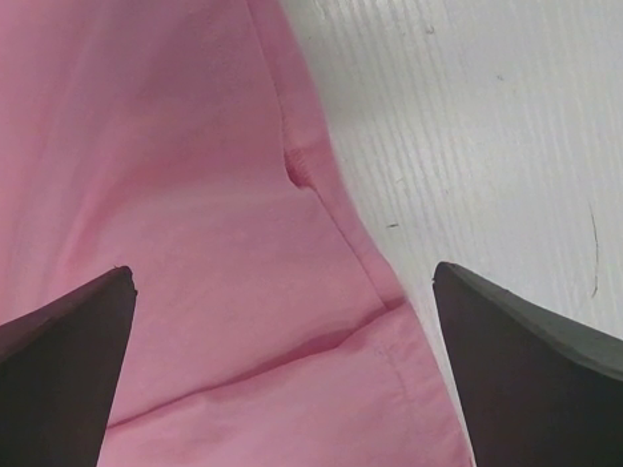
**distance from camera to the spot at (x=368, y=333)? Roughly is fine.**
Somewhere near 254mm.

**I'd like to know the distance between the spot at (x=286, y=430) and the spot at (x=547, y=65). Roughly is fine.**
Just about 221mm.

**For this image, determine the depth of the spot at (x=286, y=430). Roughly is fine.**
Around 286mm.

